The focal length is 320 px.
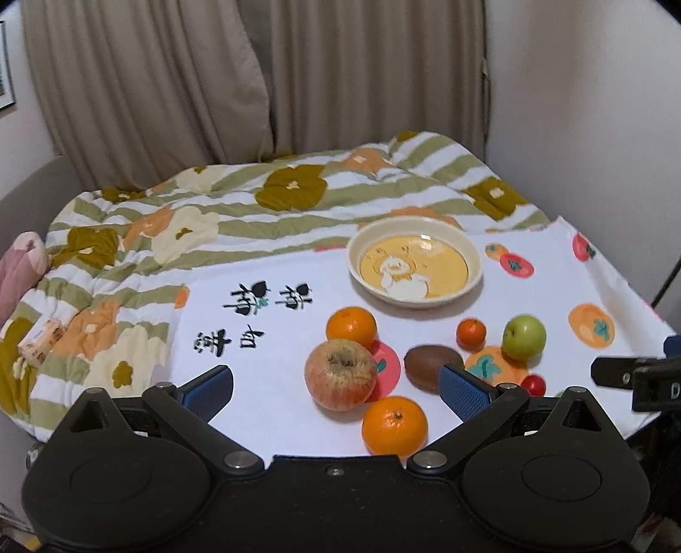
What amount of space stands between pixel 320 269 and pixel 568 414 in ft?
1.442

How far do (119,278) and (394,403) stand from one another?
945 millimetres

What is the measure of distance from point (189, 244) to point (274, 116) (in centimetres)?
69.9

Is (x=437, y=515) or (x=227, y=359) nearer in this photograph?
(x=437, y=515)

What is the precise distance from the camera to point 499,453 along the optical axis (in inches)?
2.23

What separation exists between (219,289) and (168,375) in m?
0.166

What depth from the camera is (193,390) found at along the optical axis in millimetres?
101

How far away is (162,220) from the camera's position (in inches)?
40.28

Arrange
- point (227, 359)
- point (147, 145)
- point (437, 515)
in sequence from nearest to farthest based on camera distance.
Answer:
point (437, 515), point (227, 359), point (147, 145)

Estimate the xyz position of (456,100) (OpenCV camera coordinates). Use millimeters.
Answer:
(564, -867, 1318)

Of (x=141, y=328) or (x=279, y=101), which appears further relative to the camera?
(x=279, y=101)

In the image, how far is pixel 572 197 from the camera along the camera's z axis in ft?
2.959

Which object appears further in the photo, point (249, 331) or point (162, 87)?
point (162, 87)

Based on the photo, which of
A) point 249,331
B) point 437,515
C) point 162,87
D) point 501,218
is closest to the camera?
point 437,515

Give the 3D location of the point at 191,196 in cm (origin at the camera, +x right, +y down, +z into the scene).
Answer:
(-57.1, -31.4, 111.3)

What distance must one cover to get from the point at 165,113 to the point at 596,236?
176.6 cm

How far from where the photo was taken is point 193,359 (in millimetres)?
376

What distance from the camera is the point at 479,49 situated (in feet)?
3.608

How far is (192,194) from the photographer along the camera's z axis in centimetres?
123.3

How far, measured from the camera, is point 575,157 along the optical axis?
2.737 ft

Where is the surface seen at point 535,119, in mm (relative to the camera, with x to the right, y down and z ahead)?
(772, -639, 988)

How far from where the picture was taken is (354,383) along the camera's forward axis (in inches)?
11.00

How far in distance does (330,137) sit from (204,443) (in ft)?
4.950
